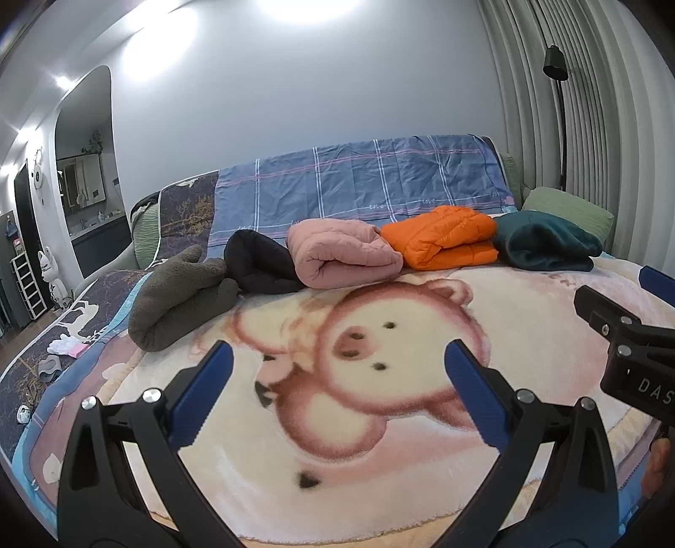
pixel 406,200 camera range: 114.8 cm
Euclidean pixel 491,398–pixel 213,111: 170.4 cm
measured depth of pixel 415,211: 111.7 cm
nearer the camera, pixel 420,312 or pixel 491,398: pixel 491,398
